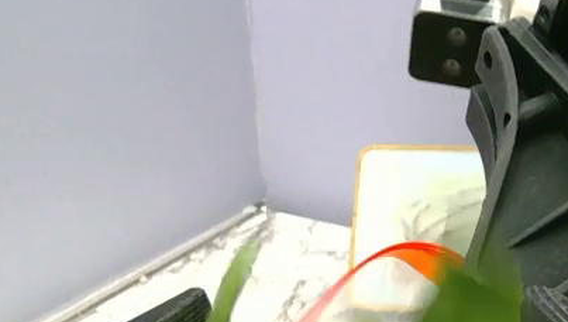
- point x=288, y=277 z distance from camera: 81.3 centimeters
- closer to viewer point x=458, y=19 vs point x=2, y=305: point x=458, y=19
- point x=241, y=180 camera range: 104.5 centimeters
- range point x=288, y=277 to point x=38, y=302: 29.6 centimeters
